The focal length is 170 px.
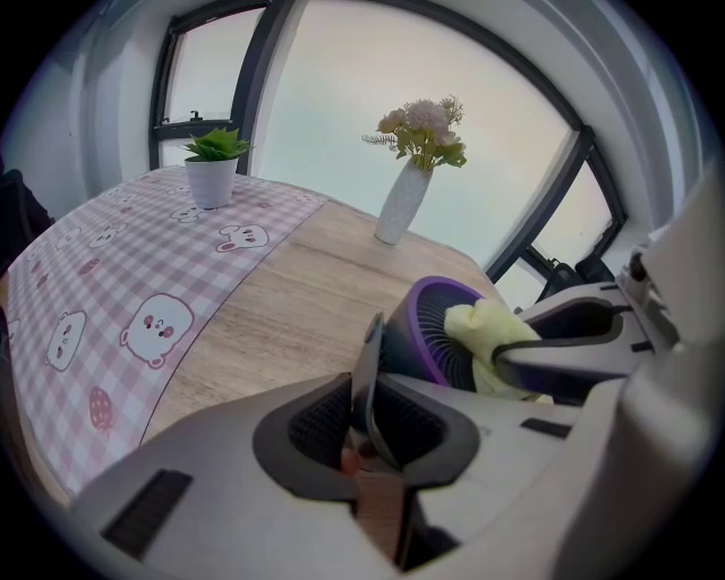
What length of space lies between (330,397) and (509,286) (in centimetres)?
144.1

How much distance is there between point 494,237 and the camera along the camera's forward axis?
2.863 feet

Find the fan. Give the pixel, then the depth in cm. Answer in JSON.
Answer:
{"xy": [410, 338], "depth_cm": 10.7}

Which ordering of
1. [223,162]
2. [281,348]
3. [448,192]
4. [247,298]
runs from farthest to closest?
1. [448,192]
2. [223,162]
3. [247,298]
4. [281,348]

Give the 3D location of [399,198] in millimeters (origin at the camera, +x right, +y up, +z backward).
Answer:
(78, 187, -323)

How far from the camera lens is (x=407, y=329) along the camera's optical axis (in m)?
0.112

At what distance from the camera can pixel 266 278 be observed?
7.96 inches

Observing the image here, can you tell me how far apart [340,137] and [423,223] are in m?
0.625

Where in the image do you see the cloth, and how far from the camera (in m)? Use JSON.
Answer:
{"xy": [488, 330], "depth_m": 0.090}

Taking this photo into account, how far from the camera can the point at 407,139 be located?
25.4 centimetres

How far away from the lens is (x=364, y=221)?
448 mm

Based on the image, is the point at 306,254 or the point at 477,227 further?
the point at 477,227

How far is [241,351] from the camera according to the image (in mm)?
133

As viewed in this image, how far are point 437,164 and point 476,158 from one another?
0.690m

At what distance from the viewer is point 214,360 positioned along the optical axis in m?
0.117

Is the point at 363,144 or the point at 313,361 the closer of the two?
the point at 313,361

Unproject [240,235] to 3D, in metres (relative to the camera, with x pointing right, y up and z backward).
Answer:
(-0.198, 0.090, -0.239)

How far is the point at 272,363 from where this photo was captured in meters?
0.138

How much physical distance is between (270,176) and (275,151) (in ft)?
0.479
